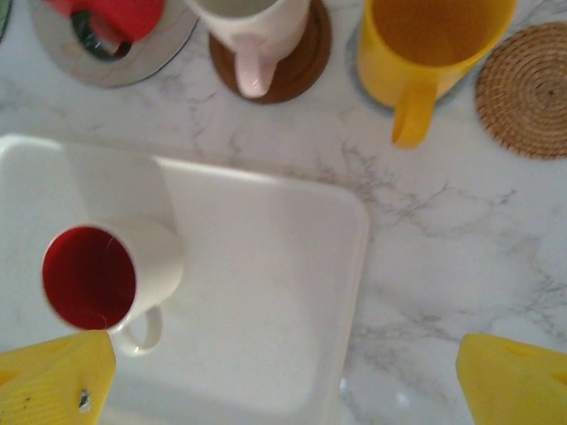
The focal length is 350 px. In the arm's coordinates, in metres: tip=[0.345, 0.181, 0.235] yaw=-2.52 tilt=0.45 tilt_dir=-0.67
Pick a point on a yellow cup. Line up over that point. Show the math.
Yellow cup: pixel (431, 46)
Going straight down, the gripper lands at: (320, 256)
Error right in the image ~ 0.092 m
Error up in the image ~ 0.175 m
Image right, in the arm's axes = (cos(yaw), sin(yaw)) = (cos(-2.52), sin(-2.52)) = (-0.813, -0.582)
Image up, in the arm's axes = (-sin(yaw), cos(yaw)) = (0.582, -0.813)
Move = error right * image right + error up * image up = 0.092 * (-0.813, -0.582) + 0.175 * (0.582, -0.813) = (0.027, -0.196) m
Goal = tip + move = (0.345, 0.181) + (0.027, -0.196) = (0.372, -0.015) m
Distance to move = sqrt(0.027**2 + (-0.196)**2) = 0.198 m
Already lined up (within 0.02 m)? 0.198 >= 0.02, so no
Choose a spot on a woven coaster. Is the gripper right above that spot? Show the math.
Woven coaster: pixel (524, 88)
Going straight down, the gripper lands at: (320, 256)
Error right in the image ~ 0.165 m
Error up in the image ~ 0.138 m
Image right, in the arm's axes = (cos(yaw), sin(yaw)) = (cos(-2.52), sin(-2.52)) = (-0.813, -0.582)
Image up, in the arm's axes = (-sin(yaw), cos(yaw)) = (0.582, -0.813)
Move = error right * image right + error up * image up = 0.165 * (-0.813, -0.582) + 0.138 * (0.582, -0.813) = (-0.054, -0.208) m
Goal = tip + move = (0.345, 0.181) + (-0.054, -0.208) = (0.291, -0.027) m
Distance to move = sqrt((-0.054)**2 + (-0.208)**2) = 0.215 m
Lined up (within 0.02 m)? 0.215 >= 0.02, so no
